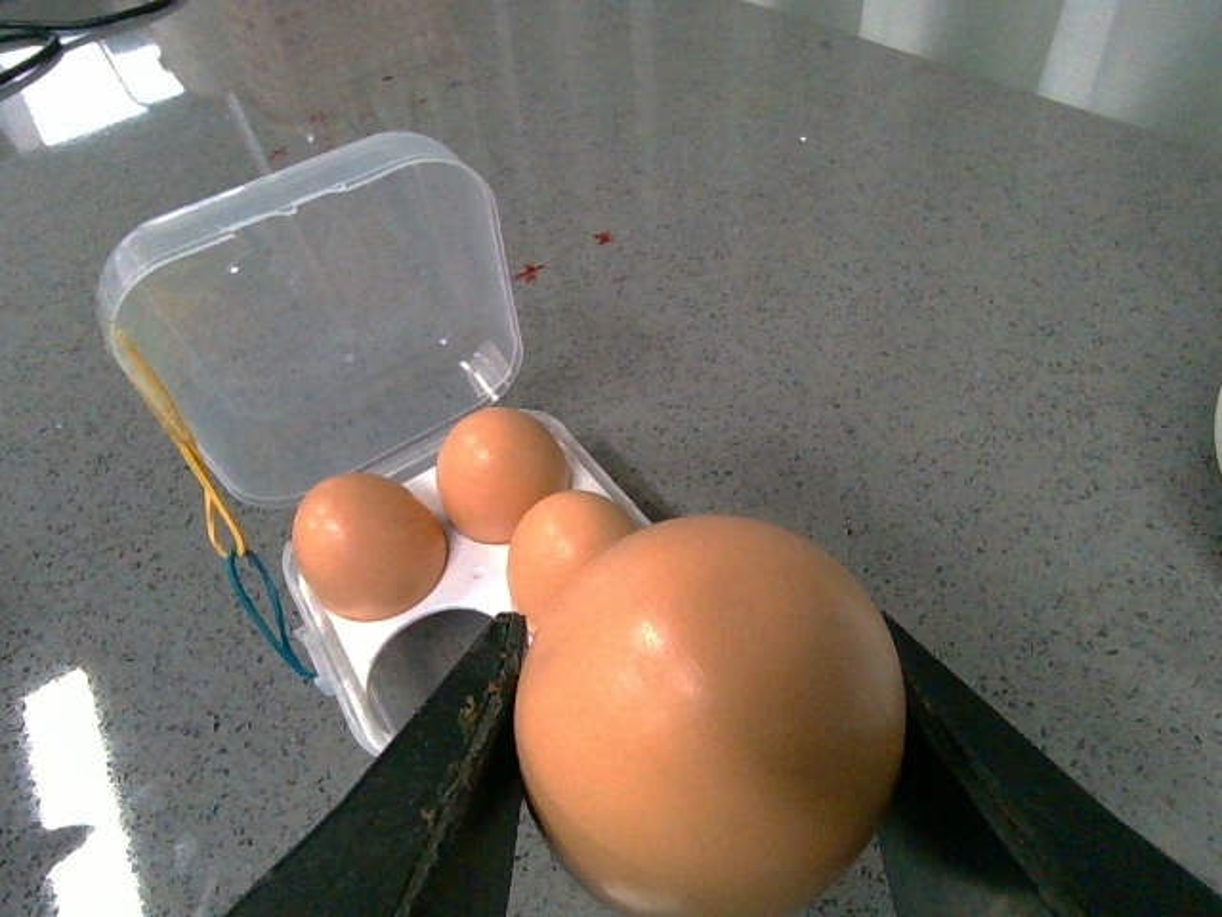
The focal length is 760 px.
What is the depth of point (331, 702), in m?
0.241
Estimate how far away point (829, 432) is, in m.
0.298
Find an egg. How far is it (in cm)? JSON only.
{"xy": [707, 717], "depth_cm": 6.9}
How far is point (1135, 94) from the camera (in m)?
0.438
